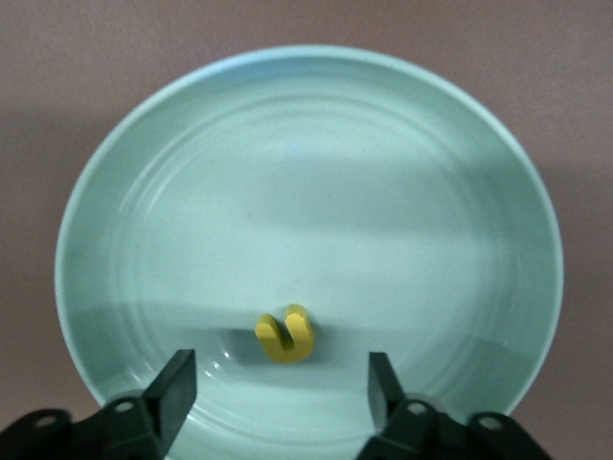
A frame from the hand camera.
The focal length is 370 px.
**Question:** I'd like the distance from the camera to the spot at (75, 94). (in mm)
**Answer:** 145 mm.

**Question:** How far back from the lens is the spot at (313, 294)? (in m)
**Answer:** 0.17 m.

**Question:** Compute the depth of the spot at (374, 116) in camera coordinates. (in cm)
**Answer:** 14 cm.

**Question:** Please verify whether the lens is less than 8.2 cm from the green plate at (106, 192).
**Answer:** No.

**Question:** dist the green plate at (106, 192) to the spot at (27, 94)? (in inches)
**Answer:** 2 in.

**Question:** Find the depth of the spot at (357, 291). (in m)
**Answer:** 0.17 m.

